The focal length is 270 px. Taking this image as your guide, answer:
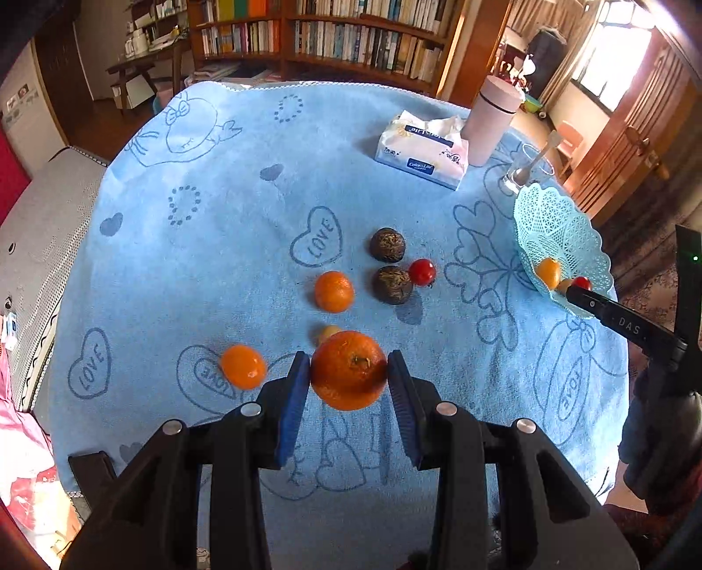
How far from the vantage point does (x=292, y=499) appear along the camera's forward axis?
0.606 feet

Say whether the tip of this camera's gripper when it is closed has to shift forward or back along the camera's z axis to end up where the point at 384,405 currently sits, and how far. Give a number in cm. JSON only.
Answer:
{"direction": "forward", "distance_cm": 10.3}

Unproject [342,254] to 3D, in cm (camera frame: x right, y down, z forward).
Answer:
(-0.7, -3.8, 29.4)

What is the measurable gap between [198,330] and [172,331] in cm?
3.1

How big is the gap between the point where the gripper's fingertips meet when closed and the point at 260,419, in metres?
0.064

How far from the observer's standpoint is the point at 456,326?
0.274m

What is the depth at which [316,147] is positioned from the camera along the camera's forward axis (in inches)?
14.03

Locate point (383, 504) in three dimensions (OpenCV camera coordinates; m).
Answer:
(0.032, 0.198, 0.189)

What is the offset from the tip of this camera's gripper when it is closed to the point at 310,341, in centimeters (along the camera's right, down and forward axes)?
(-3.6, 1.4, 12.1)

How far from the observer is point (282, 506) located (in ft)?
0.591

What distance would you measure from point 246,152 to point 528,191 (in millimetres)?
418

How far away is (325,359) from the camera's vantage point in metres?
0.118

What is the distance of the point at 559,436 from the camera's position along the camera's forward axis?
223 millimetres

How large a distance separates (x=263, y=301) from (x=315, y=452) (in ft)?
0.503

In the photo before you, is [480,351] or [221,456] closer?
[221,456]

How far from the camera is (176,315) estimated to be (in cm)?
24.1

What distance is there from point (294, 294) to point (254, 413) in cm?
19.9

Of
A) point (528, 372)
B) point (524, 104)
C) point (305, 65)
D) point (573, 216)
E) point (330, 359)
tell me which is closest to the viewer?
point (330, 359)

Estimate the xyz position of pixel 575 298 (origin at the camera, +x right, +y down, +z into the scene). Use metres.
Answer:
(0.220, 0.009, 0.193)

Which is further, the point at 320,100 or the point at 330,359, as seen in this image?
the point at 320,100

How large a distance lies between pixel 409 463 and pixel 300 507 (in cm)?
10.8

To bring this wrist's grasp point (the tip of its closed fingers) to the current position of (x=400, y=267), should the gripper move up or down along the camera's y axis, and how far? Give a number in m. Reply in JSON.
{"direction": "up", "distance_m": 0.059}

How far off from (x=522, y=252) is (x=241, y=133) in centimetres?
44.4

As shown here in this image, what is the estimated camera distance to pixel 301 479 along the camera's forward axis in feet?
0.637

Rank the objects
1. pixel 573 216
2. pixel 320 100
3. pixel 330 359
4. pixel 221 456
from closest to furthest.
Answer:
pixel 221 456, pixel 330 359, pixel 573 216, pixel 320 100

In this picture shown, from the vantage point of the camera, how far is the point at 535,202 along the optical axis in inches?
12.98

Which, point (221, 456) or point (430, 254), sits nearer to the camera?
point (221, 456)
